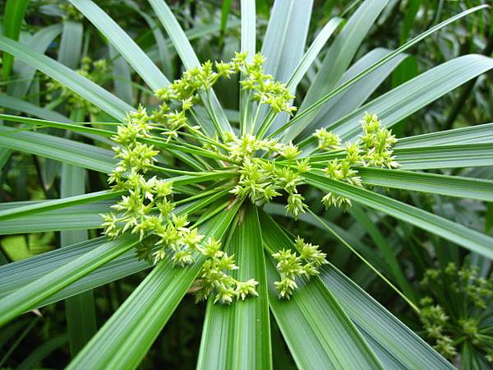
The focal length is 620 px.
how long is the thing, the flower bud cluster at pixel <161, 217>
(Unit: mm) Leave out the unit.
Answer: 47
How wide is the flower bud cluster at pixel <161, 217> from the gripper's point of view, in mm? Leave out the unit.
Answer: 16
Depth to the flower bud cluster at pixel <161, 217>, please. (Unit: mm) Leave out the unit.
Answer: 147
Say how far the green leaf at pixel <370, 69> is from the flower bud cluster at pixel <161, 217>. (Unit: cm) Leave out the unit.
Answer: 6.8
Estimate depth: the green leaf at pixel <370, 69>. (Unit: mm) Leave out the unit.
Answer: 166
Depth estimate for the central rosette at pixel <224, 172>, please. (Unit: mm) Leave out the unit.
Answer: 162
